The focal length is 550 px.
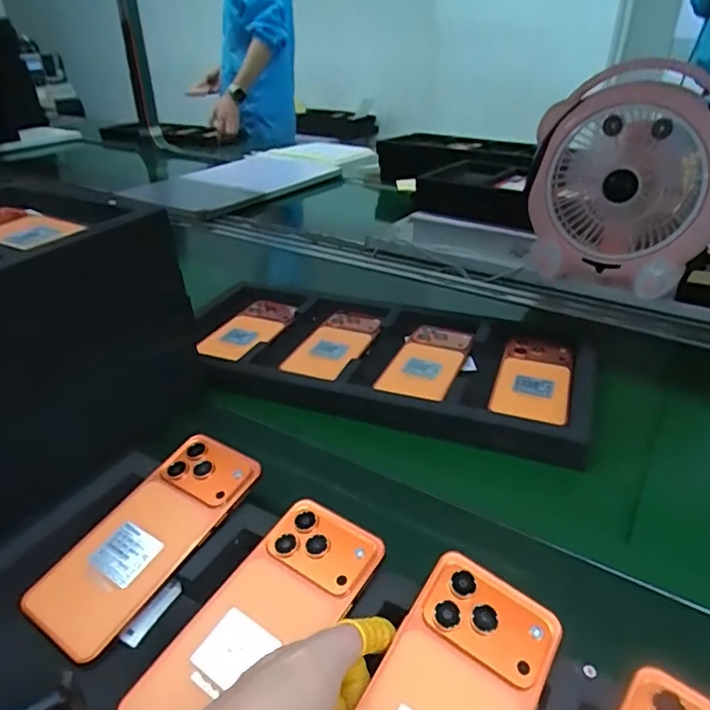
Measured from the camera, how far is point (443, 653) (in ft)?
0.95

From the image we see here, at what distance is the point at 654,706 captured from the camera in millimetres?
263

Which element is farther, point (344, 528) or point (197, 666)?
point (344, 528)

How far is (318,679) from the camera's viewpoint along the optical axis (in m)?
0.24

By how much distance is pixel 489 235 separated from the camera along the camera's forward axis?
3.108 feet

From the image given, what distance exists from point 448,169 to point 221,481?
930 millimetres

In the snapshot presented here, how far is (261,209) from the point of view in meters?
1.27

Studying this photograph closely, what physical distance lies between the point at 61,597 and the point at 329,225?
125.8 centimetres

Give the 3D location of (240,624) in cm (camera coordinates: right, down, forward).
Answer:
(-6.8, 16.1, 32.5)

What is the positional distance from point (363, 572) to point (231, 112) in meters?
1.86

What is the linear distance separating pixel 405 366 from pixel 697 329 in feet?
1.30

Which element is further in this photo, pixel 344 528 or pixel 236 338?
pixel 236 338

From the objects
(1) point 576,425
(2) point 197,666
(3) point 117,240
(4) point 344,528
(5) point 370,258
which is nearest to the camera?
(2) point 197,666

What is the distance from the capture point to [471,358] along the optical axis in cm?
63.1

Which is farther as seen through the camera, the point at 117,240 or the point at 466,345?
the point at 466,345

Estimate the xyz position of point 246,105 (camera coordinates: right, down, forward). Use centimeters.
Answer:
(-37.8, -87.2, 192.3)

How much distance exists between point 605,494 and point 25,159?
1.97 metres

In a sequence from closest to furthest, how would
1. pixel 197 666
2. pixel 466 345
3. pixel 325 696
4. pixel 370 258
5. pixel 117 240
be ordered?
pixel 325 696 → pixel 197 666 → pixel 117 240 → pixel 466 345 → pixel 370 258

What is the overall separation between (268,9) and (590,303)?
1.65 metres

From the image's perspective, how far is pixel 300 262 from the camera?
993 millimetres

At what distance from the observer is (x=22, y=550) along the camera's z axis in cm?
38.3

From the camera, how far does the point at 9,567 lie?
1.214 ft

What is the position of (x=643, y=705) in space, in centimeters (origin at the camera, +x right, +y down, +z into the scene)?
(14.3, 17.4, 26.6)
